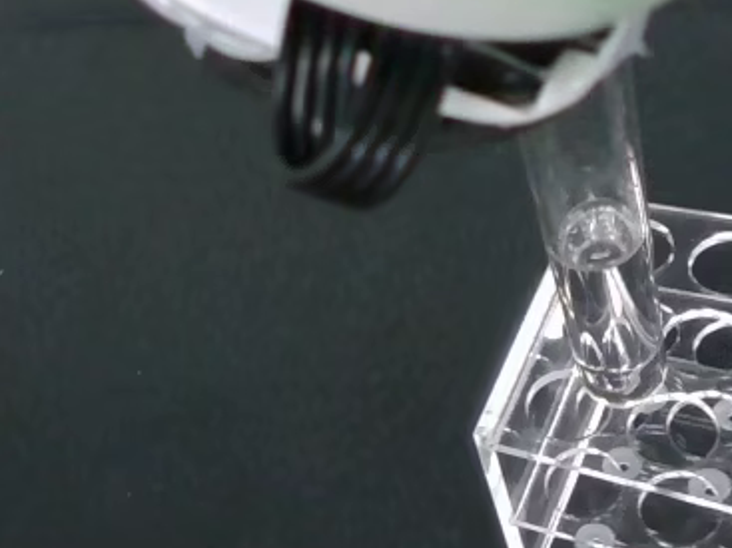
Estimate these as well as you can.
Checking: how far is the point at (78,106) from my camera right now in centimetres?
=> 51.8 cm.
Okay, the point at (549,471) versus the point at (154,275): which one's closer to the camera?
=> The point at (549,471).
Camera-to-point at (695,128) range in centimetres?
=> 42.4 cm.
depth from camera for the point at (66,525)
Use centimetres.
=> 38.2 cm.
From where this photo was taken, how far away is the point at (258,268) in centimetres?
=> 43.2 cm.
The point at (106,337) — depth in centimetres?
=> 42.9 cm.
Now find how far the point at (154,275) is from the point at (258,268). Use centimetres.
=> 4.0 cm.
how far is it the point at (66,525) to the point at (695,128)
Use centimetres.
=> 24.8 cm.
